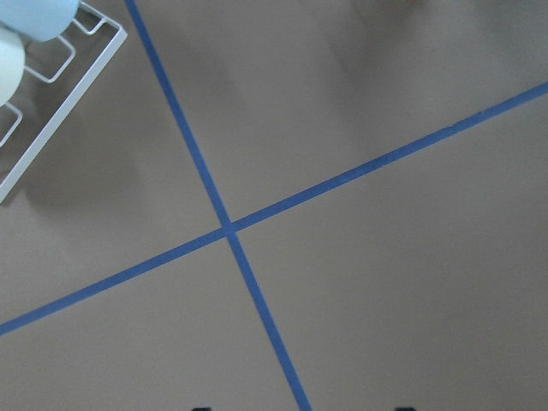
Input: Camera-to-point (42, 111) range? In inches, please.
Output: Approx. 16.3 in.
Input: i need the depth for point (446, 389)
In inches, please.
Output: Approx. 13.5 in.
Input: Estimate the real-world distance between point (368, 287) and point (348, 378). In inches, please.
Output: Approx. 3.2 in.
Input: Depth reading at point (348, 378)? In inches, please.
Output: Approx. 13.7 in.
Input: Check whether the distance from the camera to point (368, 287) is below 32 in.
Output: Yes.
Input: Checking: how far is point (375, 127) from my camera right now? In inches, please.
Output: Approx. 15.2 in.
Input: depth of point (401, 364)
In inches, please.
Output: Approx. 13.6 in.
